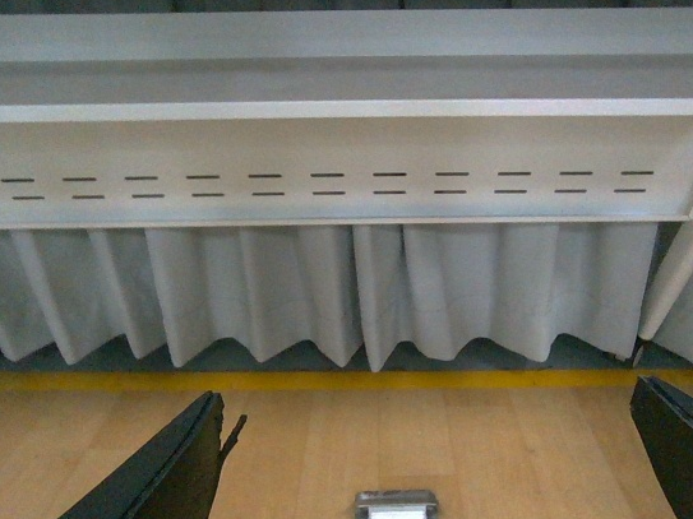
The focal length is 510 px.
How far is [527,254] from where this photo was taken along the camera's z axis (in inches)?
32.92

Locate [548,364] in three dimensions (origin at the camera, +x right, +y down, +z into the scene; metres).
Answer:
(0.400, 0.208, 0.981)

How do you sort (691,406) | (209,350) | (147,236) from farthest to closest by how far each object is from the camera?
1. (209,350)
2. (147,236)
3. (691,406)

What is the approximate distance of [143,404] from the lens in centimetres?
93.2

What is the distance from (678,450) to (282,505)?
2.429 feet

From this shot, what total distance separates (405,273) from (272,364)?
335 mm

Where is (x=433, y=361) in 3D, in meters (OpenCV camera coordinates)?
(0.174, 0.205, 1.005)

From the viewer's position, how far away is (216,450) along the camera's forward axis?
3.79 inches

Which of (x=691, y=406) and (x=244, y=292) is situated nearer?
(x=691, y=406)

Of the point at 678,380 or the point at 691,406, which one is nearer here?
the point at 691,406

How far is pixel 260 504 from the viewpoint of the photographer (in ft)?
2.405

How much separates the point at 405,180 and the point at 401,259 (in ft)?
0.522

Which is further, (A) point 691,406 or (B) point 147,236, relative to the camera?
(B) point 147,236

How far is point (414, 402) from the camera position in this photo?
0.907m

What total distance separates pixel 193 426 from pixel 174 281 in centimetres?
82.7

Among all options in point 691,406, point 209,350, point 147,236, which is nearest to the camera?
point 691,406

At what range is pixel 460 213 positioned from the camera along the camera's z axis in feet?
2.610

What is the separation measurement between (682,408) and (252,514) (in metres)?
0.748

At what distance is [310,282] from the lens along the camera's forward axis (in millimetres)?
894

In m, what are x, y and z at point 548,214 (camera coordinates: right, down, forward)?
(0.316, -0.070, 0.787)

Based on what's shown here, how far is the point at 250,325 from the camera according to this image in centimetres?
94.6

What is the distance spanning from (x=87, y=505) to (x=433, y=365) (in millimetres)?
967

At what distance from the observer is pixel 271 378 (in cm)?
98.1
